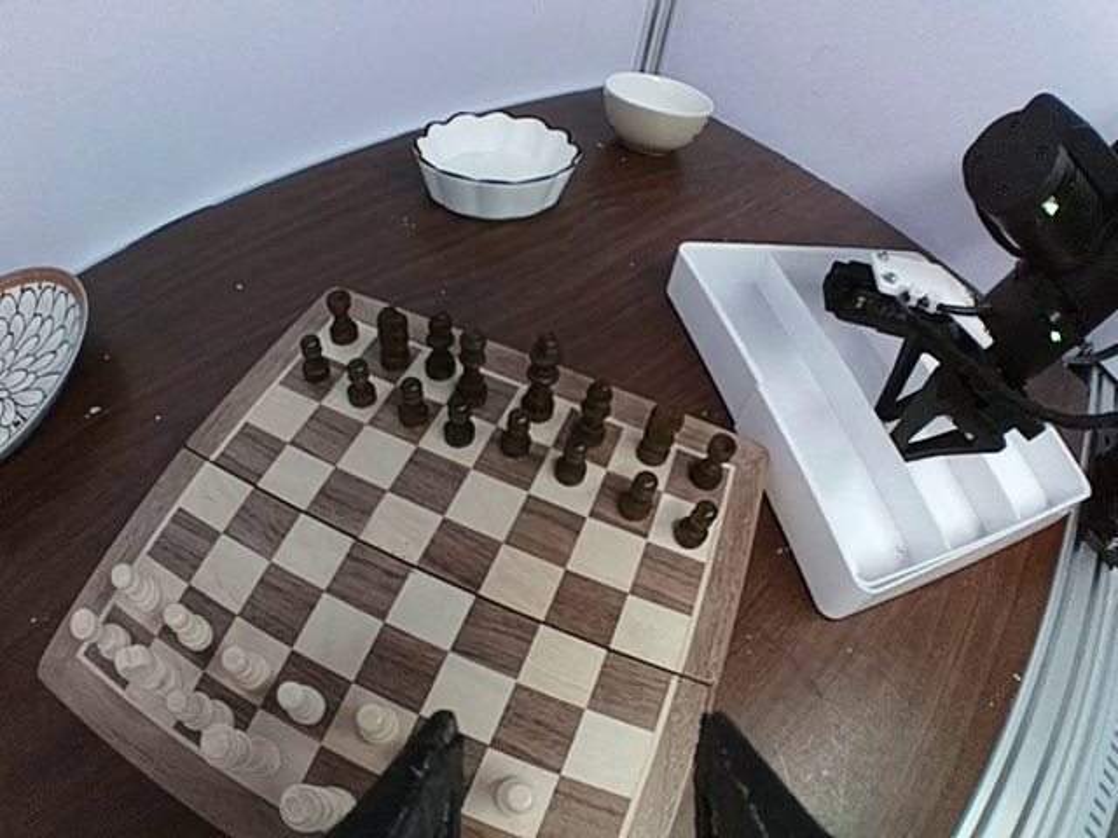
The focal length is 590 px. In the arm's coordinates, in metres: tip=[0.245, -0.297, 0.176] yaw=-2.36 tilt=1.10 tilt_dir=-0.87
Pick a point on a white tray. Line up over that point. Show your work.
White tray: pixel (879, 524)
Going straight down, the gripper lands at: (526, 792)
Error right in the image ≈ 0.209 m
Error up in the image ≈ 0.146 m
Image right, in the arm's axes = (cos(yaw), sin(yaw)) = (cos(-2.36), sin(-2.36)) = (-0.710, -0.704)
Image up, in the arm's axes = (-sin(yaw), cos(yaw)) = (0.704, -0.710)
Move = error right × image right + error up × image up = 0.209 × (-0.710, -0.704) + 0.146 × (0.704, -0.710) = (-0.046, -0.251) m
New position = tip + move = (0.245, -0.297) + (-0.046, -0.251) = (0.199, -0.548) m
Distance to move = √((-0.046)² + (-0.251)²) = 0.255 m
Lined up to begin with (within 0.02 m)? 0.255 ≥ 0.02, so no
